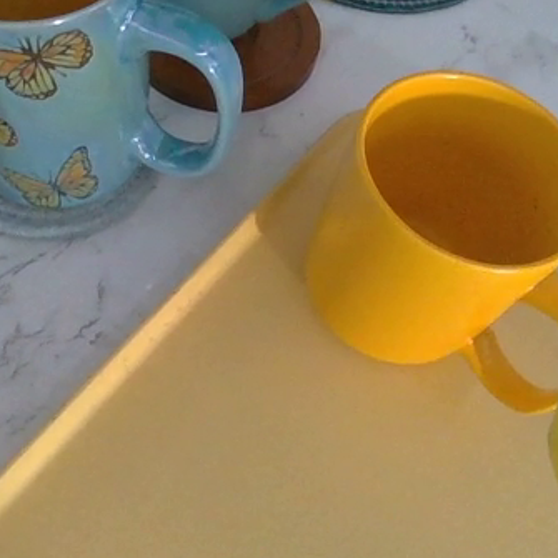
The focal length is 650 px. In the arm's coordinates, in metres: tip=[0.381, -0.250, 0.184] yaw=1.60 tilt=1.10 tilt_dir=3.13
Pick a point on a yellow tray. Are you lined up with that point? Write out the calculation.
Yellow tray: pixel (189, 480)
Where the gripper would land, going straight down: (189, 547)
Offset right in the image ~ -0.001 m
Offset up in the image ~ 0.023 m
Image right, in the arm's axes = (cos(yaw), sin(yaw)) = (cos(1.60), sin(1.60)) = (-0.029, 1.000)
Image up, in the arm's axes = (-sin(yaw), cos(yaw)) = (-1.000, -0.029)
Move = offset right * image right + offset up * image up = -0.001 * (-0.029, 1.000) + 0.023 * (-1.000, -0.029) = (-0.023, -0.002) m
New position = tip + move = (0.381, -0.250) + (-0.023, -0.002) = (0.358, -0.252) m
Length of the move = sqrt((-0.023)**2 + (-0.002)**2) = 0.023 m
Lined up (within 0.02 m)? 0.023 >= 0.02, so no
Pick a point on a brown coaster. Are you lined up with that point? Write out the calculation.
Brown coaster: pixel (262, 67)
Where the gripper would land, going straight down: (189, 547)
Offset right in the image ~ 0.031 m
Offset up in the image ~ 0.235 m
Image right, in the arm's axes = (cos(yaw), sin(yaw)) = (cos(1.60), sin(1.60)) = (-0.029, 1.000)
Image up, in the arm's axes = (-sin(yaw), cos(yaw)) = (-1.000, -0.029)
Move = offset right * image right + offset up * image up = 0.031 * (-0.029, 1.000) + 0.235 * (-1.000, -0.029) = (-0.236, 0.024) m
New position = tip + move = (0.381, -0.250) + (-0.236, 0.024) = (0.145, -0.226) m
Length of the move = sqrt((-0.236)**2 + 0.024**2) = 0.237 m
Lined up (within 0.02 m)? 0.237 >= 0.02, so no
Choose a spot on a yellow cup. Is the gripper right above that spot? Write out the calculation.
Yellow cup: pixel (445, 222)
Where the gripper would land, going straight down: (189, 547)
Offset right in the image ~ 0.111 m
Offset up in the image ~ 0.132 m
Image right, in the arm's axes = (cos(yaw), sin(yaw)) = (cos(1.60), sin(1.60)) = (-0.029, 1.000)
Image up, in the arm's axes = (-sin(yaw), cos(yaw)) = (-1.000, -0.029)
Move = offset right * image right + offset up * image up = 0.111 * (-0.029, 1.000) + 0.132 * (-1.000, -0.029) = (-0.135, 0.107) m
New position = tip + move = (0.381, -0.250) + (-0.135, 0.107) = (0.246, -0.143) m
Length of the move = sqrt((-0.135)**2 + 0.107**2) = 0.172 m
Lined up (within 0.02 m)? 0.172 >= 0.02, so no
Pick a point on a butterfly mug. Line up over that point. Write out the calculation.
Butterfly mug: pixel (27, 30)
Where the gripper would land, going straight down: (189, 547)
Offset right in the image ~ -0.059 m
Offset up in the image ~ 0.133 m
Image right, in the arm's axes = (cos(yaw), sin(yaw)) = (cos(1.60), sin(1.60)) = (-0.029, 1.000)
Image up, in the arm's axes = (-sin(yaw), cos(yaw)) = (-1.000, -0.029)
Move = offset right * image right + offset up * image up = -0.059 * (-0.029, 1.000) + 0.133 * (-1.000, -0.029) = (-0.131, -0.063) m
New position = tip + move = (0.381, -0.250) + (-0.131, -0.063) = (0.250, -0.313) m
Length of the move = sqrt((-0.131)**2 + (-0.063)**2) = 0.145 m
Lined up before moving (within 0.02 m)? 0.145 >= 0.02, so no
